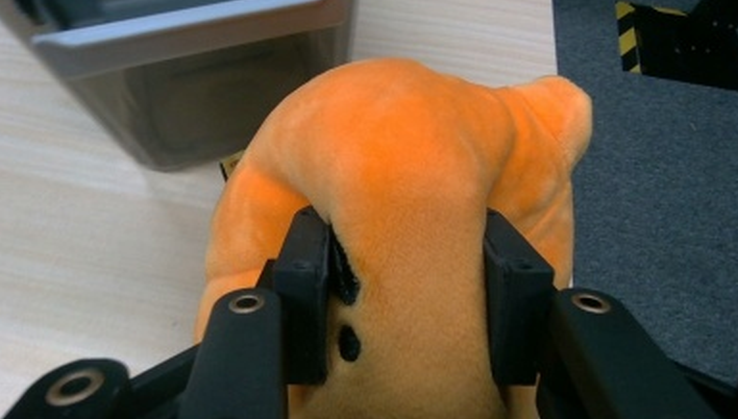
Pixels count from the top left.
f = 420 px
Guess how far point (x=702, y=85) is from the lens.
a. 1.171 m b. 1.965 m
a. 1.171 m
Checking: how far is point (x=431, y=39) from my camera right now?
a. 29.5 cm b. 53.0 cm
a. 29.5 cm
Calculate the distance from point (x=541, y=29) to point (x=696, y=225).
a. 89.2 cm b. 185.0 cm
a. 89.2 cm
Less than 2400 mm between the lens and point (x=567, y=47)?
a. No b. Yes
b. Yes
